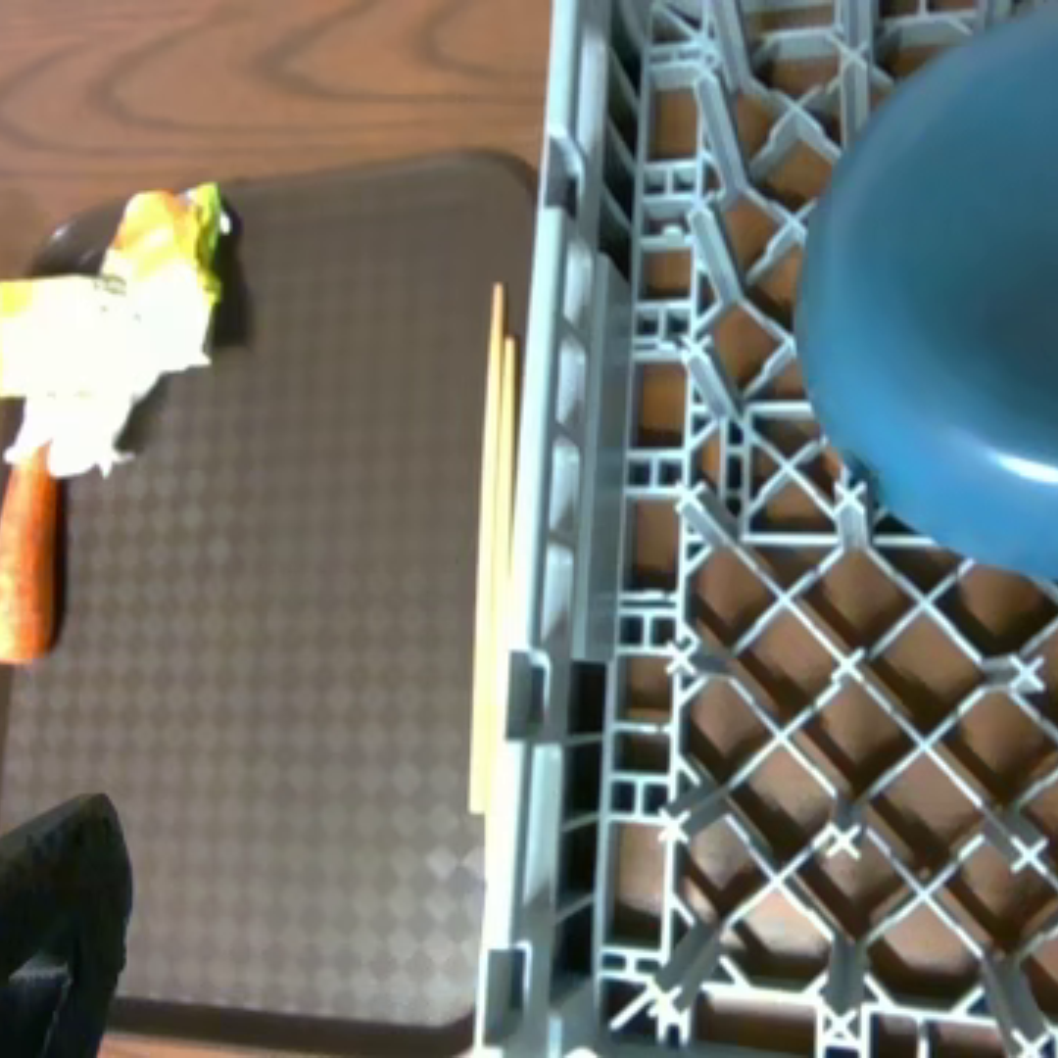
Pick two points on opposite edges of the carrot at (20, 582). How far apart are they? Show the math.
Physical span ≈ 10.3 cm
Edge pixels: (19, 663), (24, 460)
Apparent span = sqrt((24 - 19)^2 + (663 - 460)^2) = 203 px
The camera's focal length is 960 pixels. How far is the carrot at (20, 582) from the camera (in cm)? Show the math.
Distance from the camera = focal length * physical span / apparent span = 960 * 10.3 / 203 = 48.7 cm
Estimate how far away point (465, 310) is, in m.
0.456
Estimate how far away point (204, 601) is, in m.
0.465
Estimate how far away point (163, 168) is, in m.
0.525
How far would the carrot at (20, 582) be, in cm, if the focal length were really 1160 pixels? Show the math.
Distance from the camera = focal length * physical span / apparent span = 1160 * 10.3 / 203 = 58.9 cm
